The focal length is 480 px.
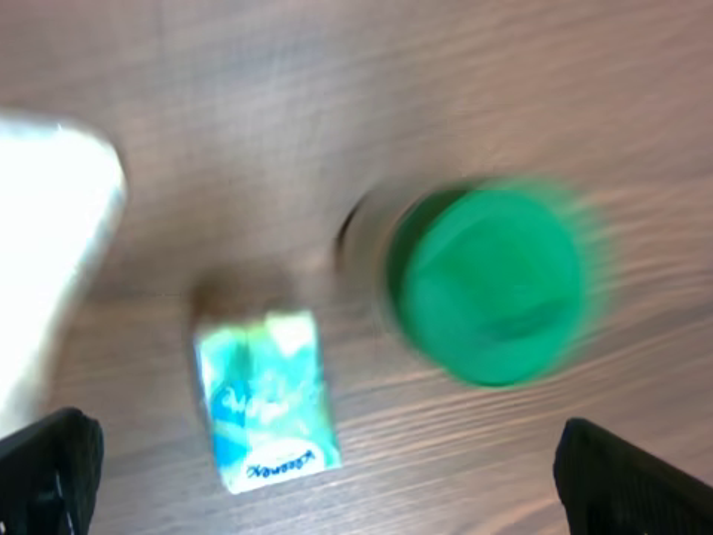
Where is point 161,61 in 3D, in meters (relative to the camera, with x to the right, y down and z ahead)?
(-0.082, -0.087, 0.198)

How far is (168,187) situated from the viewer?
0.205 metres

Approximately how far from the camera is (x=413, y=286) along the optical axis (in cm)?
15.1

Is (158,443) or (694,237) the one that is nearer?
(158,443)

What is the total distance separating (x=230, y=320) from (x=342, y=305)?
0.053 meters

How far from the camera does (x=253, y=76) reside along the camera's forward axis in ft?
0.684

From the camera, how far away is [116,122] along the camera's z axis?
19.6cm

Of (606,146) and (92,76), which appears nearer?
(92,76)

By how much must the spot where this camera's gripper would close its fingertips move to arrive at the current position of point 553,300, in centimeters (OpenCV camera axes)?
(7.2, -2.3, 7.0)

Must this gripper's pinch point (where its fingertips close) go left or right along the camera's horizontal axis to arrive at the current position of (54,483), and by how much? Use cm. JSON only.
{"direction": "left", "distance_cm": 4.5}

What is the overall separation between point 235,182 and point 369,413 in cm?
13.2

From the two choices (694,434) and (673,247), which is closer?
(673,247)

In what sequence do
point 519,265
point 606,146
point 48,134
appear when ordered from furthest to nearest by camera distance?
point 606,146 > point 48,134 > point 519,265

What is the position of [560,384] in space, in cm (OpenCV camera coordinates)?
(11.3, 6.5, 27.4)

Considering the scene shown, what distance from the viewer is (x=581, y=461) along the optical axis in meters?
0.090

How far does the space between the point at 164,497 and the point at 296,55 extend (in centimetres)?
21.4

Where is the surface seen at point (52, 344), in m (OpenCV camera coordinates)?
(-0.132, 0.033, 0.200)

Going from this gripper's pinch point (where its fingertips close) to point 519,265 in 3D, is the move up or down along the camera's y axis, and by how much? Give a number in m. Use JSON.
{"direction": "up", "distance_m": 0.035}

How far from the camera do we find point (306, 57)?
21.4 cm

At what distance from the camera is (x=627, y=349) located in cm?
28.3

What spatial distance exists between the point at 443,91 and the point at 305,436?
17.1cm

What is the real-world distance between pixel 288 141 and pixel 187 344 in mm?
103

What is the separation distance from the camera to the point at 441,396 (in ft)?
0.837

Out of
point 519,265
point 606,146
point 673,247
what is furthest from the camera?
point 673,247

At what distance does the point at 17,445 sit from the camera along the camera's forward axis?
0.072 metres

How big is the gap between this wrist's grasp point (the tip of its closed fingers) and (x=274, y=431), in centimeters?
11.5

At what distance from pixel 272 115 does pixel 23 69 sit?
101 millimetres
